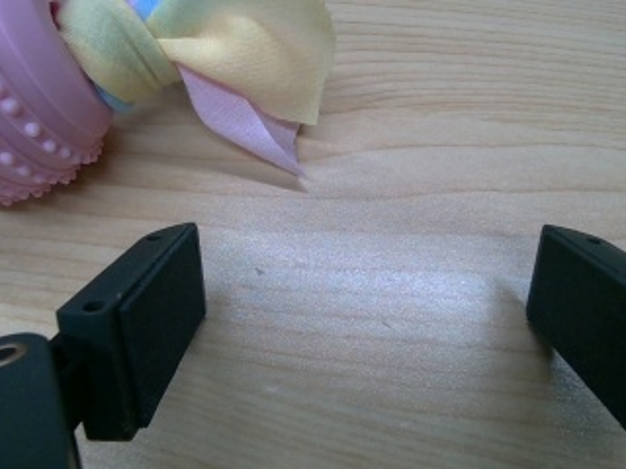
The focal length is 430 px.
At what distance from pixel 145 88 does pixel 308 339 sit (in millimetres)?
73

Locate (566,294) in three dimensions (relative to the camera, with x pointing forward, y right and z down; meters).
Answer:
(0.075, 0.046, 0.011)

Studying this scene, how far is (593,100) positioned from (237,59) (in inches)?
4.28

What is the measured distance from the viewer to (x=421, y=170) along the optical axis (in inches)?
4.67

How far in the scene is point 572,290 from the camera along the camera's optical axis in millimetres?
73

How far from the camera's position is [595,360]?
69 mm

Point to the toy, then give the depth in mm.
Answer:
(6, 108), 84 mm

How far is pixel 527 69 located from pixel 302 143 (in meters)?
0.079

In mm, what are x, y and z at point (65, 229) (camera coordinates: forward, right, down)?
(116, -66, -1)

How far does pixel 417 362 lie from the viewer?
9.5cm

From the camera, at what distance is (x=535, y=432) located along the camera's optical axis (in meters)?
0.087

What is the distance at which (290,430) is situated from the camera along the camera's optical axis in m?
0.090

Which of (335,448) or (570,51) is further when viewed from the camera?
(570,51)

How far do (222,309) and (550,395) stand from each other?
3.01 inches

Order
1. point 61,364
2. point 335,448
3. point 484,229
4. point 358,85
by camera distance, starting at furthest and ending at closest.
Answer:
point 358,85
point 484,229
point 335,448
point 61,364

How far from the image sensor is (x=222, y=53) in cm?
10.1

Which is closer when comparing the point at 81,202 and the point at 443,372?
the point at 443,372

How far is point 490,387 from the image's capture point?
0.091 meters
